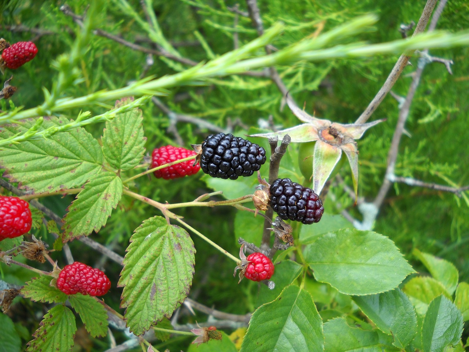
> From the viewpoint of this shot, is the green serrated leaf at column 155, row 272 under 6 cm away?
No
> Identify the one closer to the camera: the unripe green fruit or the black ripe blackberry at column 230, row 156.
black ripe blackberry
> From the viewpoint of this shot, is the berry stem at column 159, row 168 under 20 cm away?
Yes
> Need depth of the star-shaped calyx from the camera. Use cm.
17.0
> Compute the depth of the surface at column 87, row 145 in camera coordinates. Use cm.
16.6
